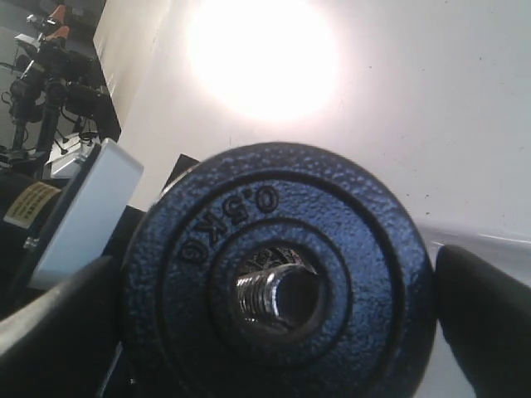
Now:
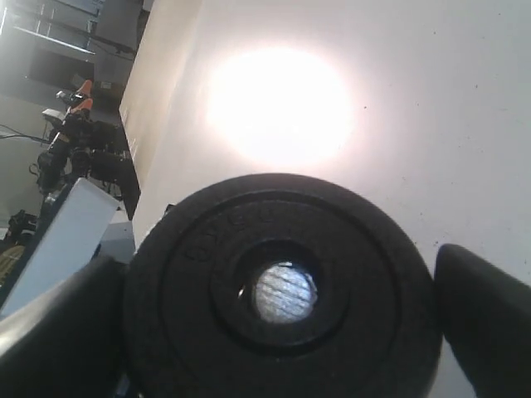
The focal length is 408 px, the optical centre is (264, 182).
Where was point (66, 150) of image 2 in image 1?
[41, 80]
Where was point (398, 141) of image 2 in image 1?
[399, 101]
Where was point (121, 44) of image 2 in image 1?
out of view
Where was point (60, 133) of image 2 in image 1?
[34, 61]
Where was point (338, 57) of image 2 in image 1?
[345, 12]
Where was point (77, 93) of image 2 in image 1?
[50, 18]
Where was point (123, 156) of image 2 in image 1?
[100, 91]
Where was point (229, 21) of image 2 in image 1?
out of view
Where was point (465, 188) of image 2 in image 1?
[458, 150]
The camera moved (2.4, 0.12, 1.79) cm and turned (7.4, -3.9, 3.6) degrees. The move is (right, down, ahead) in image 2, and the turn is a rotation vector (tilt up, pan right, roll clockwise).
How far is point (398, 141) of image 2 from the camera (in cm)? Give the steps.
Same point in image 1: (399, 101)
Lens distortion: small
Without the rotation = (399, 101) rotated by (-7.4, 3.9, -3.6) degrees = (424, 144)
Parallax in x = 424 - 398 = 26 px
Pixels from centre = 424 - 264 = 160 px
Depth = (focal length · move right - pixels from centre · move ahead) / parallax = (408 · 2.4 - 160 · 1.79) / 26 = (979.2 - 286.4) / 26 = 692.8 / 26 = 26.6 cm
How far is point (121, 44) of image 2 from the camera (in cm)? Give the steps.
Same point in image 1: out of view, so can't triangulate
Depth ≈ 274.7 cm
